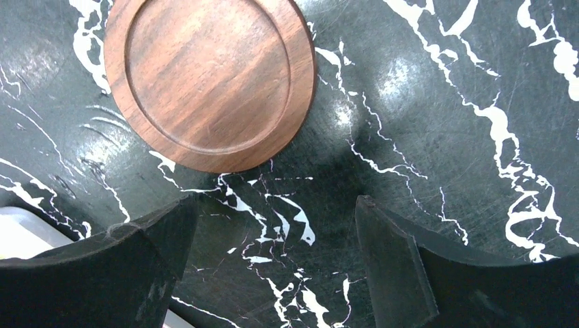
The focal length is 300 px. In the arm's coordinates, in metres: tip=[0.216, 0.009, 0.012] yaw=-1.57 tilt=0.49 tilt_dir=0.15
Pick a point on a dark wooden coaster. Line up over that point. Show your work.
Dark wooden coaster: at (210, 82)
Going straight down, the gripper lands at: (275, 197)
Error right in the picture ~ -0.026 m
Error up in the picture ~ 0.059 m
Picture right, in the arm's axes = (cos(yaw), sin(yaw)) = (cos(-1.57), sin(-1.57)) = (0.001, -1.000)
Picture up, in the arm's axes = (-sin(yaw), cos(yaw)) = (1.000, 0.001)
Move = error right * picture right + error up * picture up = -0.026 * (0.001, -1.000) + 0.059 * (1.000, 0.001) = (0.059, 0.026) m
Goal = tip + move = (0.216, 0.009) + (0.059, 0.026) = (0.275, 0.035) m
Length of the move = sqrt(0.059**2 + 0.026**2) = 0.064 m
Lined up before moving (within 0.02 m)? 0.064 >= 0.02, so no
